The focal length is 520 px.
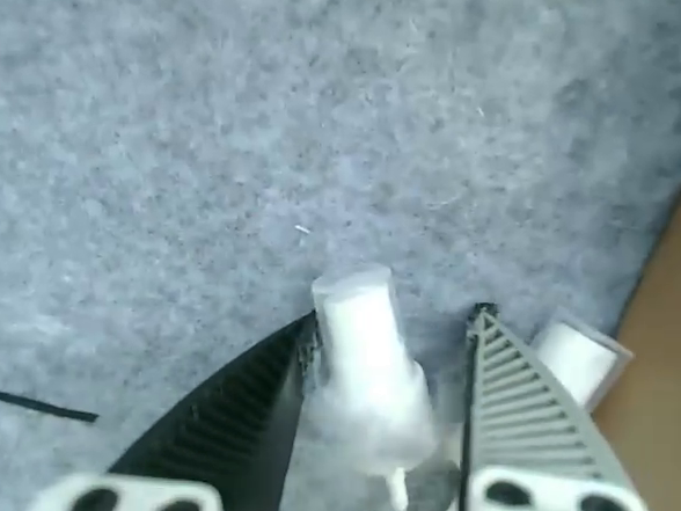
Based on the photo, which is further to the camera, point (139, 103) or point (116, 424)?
point (116, 424)

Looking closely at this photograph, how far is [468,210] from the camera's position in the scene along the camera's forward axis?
11.5 cm

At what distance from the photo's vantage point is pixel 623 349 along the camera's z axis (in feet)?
0.38

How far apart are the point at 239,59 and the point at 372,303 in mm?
56

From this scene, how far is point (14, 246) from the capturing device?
4.67 inches

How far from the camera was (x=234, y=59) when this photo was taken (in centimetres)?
10.7

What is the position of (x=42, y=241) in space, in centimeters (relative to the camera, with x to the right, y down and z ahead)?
(-6.8, -0.3, 11.8)

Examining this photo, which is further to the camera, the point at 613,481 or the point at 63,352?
the point at 63,352

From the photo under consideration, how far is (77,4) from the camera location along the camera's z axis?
105 millimetres

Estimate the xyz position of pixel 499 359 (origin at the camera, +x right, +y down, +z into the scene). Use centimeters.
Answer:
(3.2, 2.1, 10.6)

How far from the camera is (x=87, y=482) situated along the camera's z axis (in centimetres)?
7.7

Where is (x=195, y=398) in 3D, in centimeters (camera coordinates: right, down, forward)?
(-2.8, 2.7, 9.9)

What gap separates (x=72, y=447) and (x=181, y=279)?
55mm

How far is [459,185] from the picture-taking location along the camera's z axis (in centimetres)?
11.3

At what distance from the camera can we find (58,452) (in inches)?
5.24

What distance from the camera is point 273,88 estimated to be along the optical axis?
0.11 metres

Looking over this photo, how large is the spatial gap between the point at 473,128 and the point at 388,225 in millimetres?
27

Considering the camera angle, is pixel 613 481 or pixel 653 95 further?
pixel 653 95

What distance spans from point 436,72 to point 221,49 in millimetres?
44

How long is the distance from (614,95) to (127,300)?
0.12 m

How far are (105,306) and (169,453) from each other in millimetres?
49

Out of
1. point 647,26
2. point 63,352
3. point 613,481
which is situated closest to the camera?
point 613,481

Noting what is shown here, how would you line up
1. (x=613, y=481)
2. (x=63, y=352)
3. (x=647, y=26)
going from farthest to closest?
(x=63, y=352), (x=647, y=26), (x=613, y=481)
